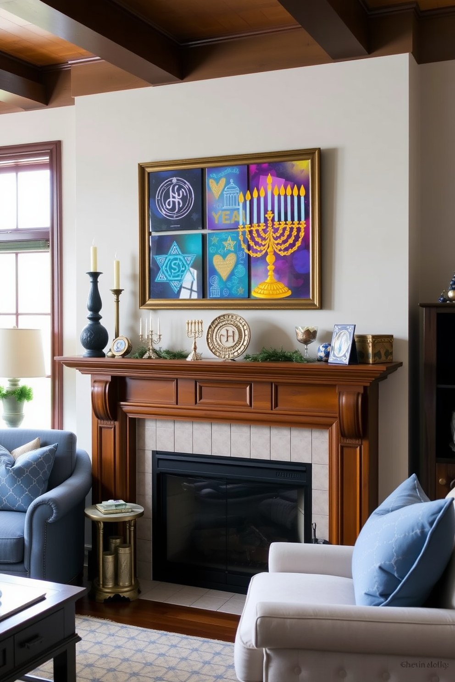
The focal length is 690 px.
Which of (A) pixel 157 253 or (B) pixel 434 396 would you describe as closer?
(B) pixel 434 396

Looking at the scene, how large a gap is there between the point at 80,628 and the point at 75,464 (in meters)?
0.95

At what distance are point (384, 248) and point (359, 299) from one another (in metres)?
0.28

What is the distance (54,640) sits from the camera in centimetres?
254

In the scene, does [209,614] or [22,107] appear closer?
[209,614]

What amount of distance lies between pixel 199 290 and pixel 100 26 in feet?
4.63

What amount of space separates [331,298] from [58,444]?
1762 mm

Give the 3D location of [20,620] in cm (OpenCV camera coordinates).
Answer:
(-72, 97, 238)

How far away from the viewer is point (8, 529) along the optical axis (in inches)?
136

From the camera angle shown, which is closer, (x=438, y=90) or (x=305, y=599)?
(x=305, y=599)

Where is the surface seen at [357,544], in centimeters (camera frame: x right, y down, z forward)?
(48, 75, 252)

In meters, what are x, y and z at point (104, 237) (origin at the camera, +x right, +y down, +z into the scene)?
(-0.73, -0.61, 4.07)

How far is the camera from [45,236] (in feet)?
14.9

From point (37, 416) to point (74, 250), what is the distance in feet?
3.86

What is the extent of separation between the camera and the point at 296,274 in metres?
3.60

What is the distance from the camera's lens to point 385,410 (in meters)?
3.48

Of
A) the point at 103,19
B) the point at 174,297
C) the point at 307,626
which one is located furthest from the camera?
the point at 174,297

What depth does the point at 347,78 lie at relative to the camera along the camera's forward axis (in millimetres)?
3469

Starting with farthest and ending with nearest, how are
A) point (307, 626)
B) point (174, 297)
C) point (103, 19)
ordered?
point (174, 297), point (103, 19), point (307, 626)

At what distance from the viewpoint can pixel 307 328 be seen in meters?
3.48

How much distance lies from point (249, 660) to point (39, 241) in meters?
3.21

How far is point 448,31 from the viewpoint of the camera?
3.48m

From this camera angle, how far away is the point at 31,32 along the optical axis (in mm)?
3729
